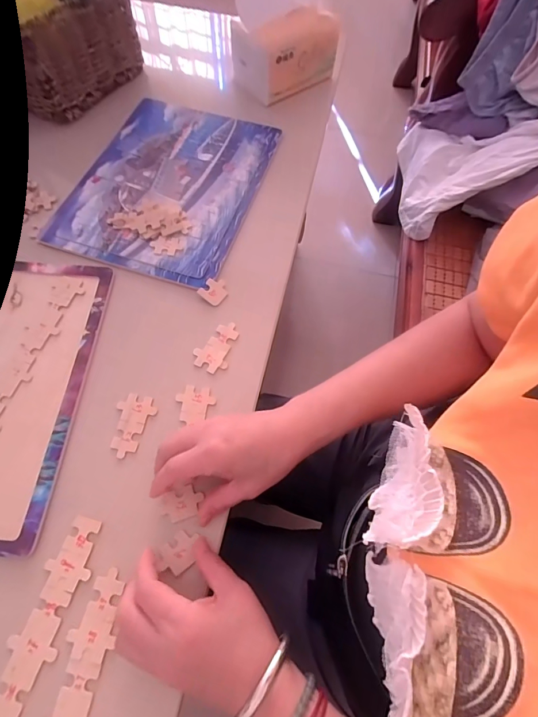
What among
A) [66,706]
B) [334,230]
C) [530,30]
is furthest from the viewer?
[334,230]

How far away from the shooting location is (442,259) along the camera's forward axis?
687mm

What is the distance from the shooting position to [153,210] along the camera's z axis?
1.512 feet

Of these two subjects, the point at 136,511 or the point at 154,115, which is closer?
the point at 136,511

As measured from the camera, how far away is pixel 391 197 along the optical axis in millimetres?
1137

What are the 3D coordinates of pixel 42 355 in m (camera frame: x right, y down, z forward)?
(-0.232, -0.003, 0.392)

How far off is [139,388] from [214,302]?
0.123m

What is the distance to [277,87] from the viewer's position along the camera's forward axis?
56.5 cm

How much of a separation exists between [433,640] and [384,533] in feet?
0.178

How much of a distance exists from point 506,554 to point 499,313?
0.163 metres

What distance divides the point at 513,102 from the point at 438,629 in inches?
32.88

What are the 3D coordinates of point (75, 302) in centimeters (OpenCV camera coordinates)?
(-21.2, -6.1, 41.8)

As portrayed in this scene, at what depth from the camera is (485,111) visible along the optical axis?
711 mm

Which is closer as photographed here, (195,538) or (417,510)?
(417,510)

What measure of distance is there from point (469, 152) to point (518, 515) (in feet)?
2.525

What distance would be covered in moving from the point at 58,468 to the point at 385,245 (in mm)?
1088

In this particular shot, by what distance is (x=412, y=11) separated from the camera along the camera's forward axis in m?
1.575

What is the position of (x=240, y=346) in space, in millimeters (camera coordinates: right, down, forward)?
(-30, -13, 409)

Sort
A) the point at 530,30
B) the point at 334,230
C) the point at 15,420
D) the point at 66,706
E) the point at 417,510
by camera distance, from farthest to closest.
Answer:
the point at 334,230 > the point at 530,30 > the point at 15,420 > the point at 66,706 > the point at 417,510

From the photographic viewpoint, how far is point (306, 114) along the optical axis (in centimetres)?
61.0

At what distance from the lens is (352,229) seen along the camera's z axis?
1.164m

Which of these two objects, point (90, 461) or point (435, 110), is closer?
point (90, 461)

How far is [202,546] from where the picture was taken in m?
0.321
